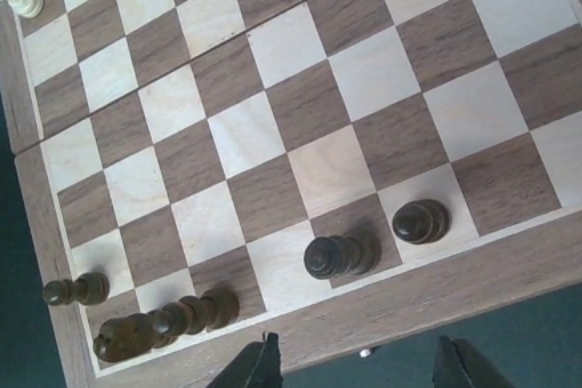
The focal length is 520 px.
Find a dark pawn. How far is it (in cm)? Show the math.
Position in the image: (420, 223)
Opposite edges: (421, 200), (421, 243)
Span in pixels = 243 - 200 = 43 px
Real span ≈ 1.3 cm
Depth = focal length · real span / span in pixels = 520 · 1.3 / 43 = 15.7 cm
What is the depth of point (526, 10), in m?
0.19
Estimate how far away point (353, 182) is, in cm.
20.9
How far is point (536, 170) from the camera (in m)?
0.19
